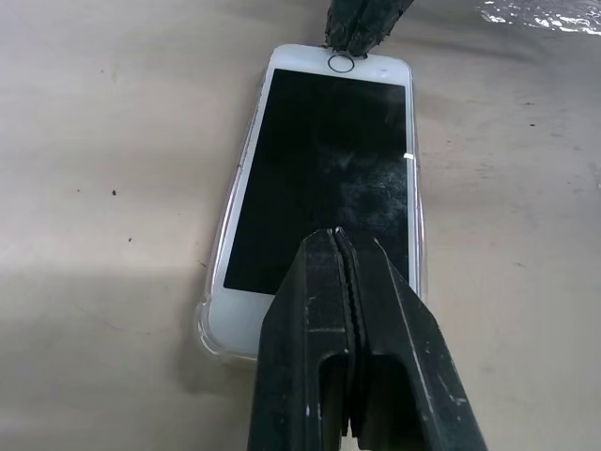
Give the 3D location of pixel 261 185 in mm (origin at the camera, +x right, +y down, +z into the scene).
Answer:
(-12, -13, 116)

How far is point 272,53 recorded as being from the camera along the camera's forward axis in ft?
0.482

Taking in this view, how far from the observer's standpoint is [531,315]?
105 millimetres

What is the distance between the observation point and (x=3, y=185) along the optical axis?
0.386ft

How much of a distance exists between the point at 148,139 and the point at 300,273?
0.287ft

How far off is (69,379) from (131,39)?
0.457ft

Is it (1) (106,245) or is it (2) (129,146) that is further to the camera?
(2) (129,146)

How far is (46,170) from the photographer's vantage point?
0.122m

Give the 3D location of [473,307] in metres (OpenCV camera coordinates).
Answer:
(0.049, 0.023, 0.105)

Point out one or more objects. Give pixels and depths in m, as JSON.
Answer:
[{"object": "round home button", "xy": [338, 63], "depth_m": 0.144}]

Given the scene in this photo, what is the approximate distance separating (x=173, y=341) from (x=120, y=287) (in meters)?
0.022

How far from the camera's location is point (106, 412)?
0.088 m

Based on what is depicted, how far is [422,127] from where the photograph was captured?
0.467 feet

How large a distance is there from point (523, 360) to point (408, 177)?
6.2 centimetres

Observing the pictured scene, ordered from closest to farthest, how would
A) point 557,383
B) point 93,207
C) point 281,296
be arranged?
point 281,296, point 557,383, point 93,207

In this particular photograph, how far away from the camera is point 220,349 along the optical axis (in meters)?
0.094

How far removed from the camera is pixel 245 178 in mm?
118

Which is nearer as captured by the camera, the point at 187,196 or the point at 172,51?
the point at 187,196
